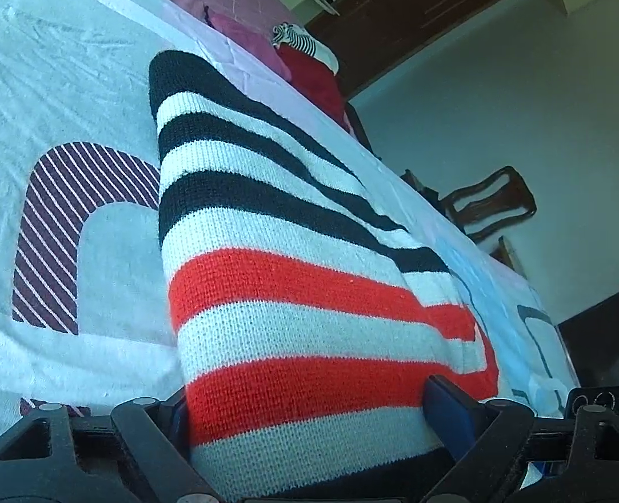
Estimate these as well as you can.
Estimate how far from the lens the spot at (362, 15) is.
2.95 m
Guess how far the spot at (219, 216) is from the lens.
0.13 m
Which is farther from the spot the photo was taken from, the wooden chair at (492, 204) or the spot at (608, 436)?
the wooden chair at (492, 204)
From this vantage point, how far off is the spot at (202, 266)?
0.12 m
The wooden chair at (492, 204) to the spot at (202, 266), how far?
2.72 m
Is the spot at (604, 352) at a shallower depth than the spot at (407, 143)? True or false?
true
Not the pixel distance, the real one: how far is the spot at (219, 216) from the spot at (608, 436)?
0.12 m
